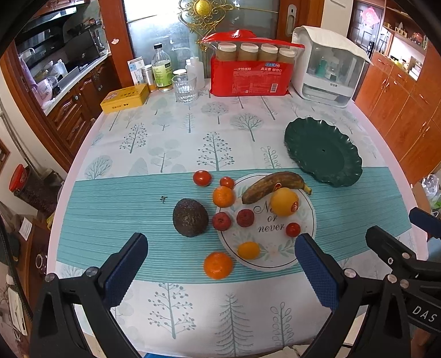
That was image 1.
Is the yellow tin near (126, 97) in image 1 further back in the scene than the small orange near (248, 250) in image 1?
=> yes
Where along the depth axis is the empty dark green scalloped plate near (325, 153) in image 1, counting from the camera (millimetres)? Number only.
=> 411
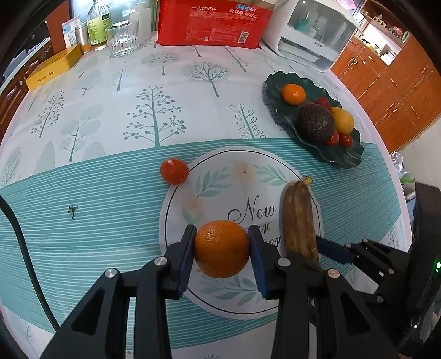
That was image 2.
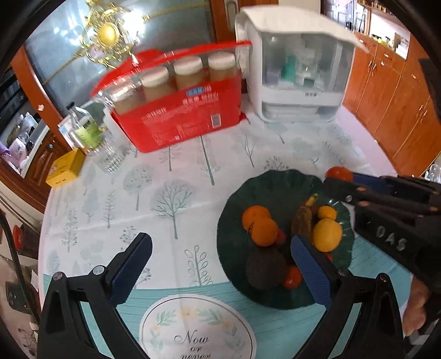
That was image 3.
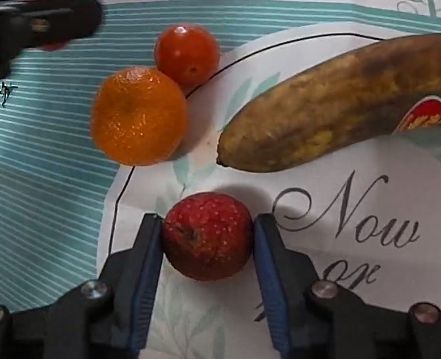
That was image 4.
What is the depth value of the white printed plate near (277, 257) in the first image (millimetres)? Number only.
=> 281
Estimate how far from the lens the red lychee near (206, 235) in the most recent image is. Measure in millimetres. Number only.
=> 115
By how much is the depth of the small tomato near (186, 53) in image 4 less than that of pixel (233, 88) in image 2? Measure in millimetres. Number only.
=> 128
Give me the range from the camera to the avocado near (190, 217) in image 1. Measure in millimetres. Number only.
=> 266
